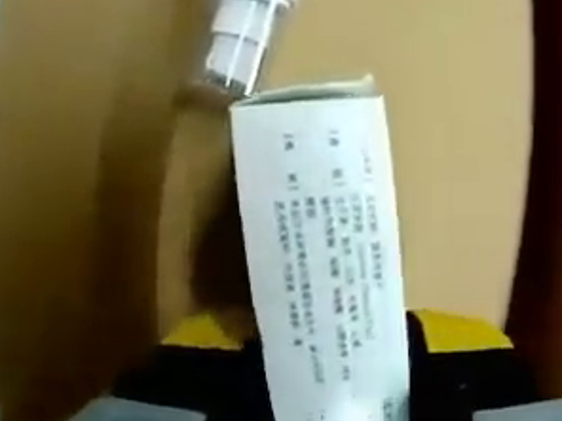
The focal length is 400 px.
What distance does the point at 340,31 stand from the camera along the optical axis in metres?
0.127

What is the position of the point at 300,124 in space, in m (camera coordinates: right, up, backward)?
(0.003, 0.014, -0.065)

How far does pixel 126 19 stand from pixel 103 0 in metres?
0.013

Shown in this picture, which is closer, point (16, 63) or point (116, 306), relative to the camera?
point (16, 63)

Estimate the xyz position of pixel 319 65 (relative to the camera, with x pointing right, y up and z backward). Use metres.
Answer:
(0.013, 0.049, -0.129)

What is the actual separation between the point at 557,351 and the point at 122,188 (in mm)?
157

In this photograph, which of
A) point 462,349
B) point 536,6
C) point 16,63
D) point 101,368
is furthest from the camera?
point 536,6

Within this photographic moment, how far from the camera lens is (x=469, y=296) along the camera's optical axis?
0.453 feet

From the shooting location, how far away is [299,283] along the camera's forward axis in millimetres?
69

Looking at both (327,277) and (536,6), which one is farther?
(536,6)

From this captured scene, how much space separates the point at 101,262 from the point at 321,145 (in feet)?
0.225

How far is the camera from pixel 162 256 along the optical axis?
0.450 feet

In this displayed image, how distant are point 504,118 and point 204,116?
11.0 cm

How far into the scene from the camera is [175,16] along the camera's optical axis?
113 mm

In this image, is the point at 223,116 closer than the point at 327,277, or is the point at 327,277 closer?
the point at 327,277

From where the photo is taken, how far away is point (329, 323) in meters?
0.070

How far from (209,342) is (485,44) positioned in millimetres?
137

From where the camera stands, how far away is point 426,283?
0.450 feet

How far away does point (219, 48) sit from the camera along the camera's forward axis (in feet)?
0.342

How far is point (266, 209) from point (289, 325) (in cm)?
2.1

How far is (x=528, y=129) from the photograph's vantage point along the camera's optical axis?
131 millimetres

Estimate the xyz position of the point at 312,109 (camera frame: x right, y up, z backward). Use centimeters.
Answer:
(0.5, 1.7, -6.5)

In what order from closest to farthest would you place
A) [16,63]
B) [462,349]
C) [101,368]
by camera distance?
[16,63]
[462,349]
[101,368]
